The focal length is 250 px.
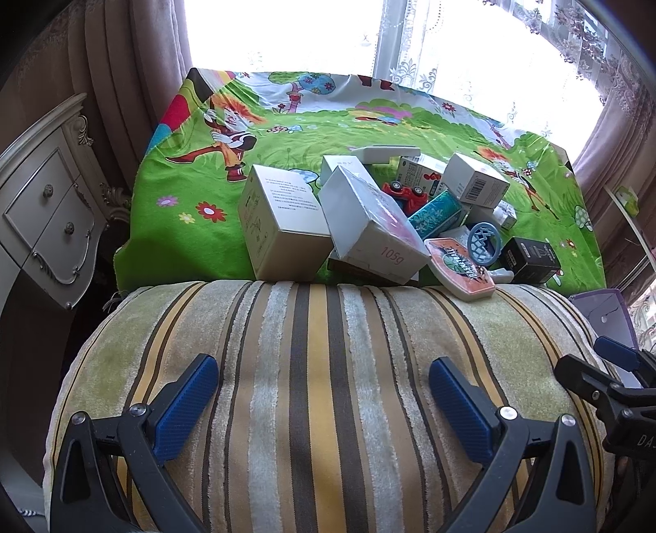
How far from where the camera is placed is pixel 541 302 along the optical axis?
0.486 ft

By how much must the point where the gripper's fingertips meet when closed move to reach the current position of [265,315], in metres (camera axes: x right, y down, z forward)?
(-0.031, -0.017, 0.005)

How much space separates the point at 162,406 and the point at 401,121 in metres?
0.636

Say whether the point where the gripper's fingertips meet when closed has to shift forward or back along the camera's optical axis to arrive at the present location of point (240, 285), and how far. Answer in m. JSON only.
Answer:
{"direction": "forward", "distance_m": 0.037}

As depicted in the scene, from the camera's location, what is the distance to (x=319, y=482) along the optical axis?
0.071m

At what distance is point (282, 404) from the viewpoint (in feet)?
0.315

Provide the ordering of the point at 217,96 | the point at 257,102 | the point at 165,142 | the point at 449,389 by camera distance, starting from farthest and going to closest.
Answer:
the point at 257,102, the point at 217,96, the point at 165,142, the point at 449,389

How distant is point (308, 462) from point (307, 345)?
5.6cm

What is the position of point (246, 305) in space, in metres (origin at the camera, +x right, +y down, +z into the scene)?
(-0.045, 0.013, 0.144)

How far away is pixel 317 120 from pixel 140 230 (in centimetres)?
39.9

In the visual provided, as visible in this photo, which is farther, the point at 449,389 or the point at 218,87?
the point at 218,87

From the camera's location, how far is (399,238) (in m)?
0.156

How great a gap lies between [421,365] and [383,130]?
1.563ft

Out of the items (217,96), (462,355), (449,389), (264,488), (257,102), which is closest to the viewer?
(264,488)

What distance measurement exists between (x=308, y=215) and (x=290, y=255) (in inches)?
1.31

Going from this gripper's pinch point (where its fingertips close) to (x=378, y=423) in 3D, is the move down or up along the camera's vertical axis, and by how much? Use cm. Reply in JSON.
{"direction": "down", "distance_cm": 2.1}

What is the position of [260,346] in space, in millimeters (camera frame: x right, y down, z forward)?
(-31, 31, 119)

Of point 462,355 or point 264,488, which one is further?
point 462,355

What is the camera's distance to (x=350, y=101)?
52.3cm

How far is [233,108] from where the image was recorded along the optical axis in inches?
14.63

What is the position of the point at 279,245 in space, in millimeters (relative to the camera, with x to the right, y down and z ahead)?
(-29, -25, 167)

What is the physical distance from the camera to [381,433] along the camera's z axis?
0.280 ft

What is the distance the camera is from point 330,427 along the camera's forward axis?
8.8 centimetres

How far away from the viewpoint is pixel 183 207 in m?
0.223

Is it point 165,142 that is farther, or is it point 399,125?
point 399,125

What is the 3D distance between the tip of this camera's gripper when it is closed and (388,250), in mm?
77

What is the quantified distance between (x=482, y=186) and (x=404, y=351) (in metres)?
0.204
